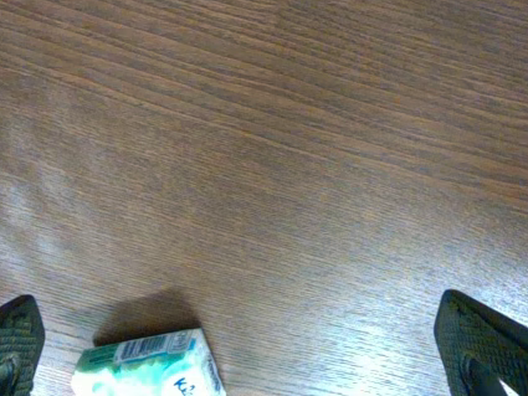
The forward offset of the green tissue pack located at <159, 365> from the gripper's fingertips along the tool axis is 7.4 centimeters.
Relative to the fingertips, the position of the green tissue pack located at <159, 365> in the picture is lower.
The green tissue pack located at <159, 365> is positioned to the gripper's left.
